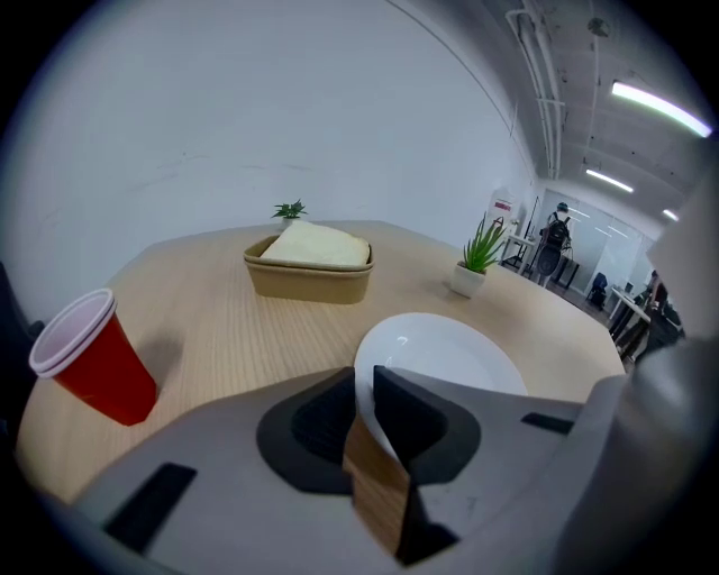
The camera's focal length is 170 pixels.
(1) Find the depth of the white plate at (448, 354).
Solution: 15.1cm
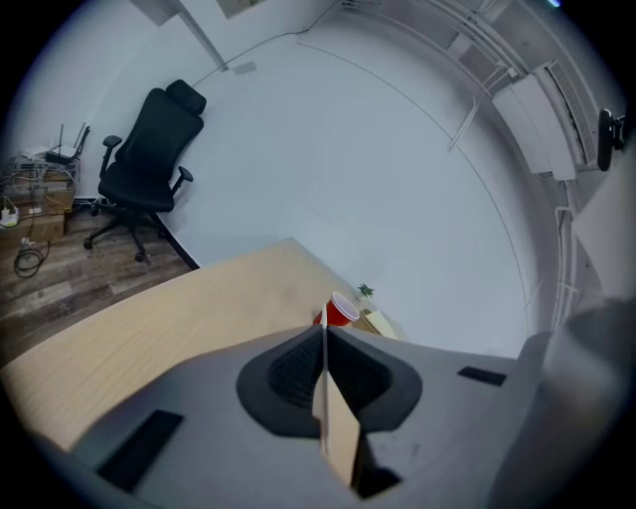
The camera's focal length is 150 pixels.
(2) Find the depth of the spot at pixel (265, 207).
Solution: 91.4cm
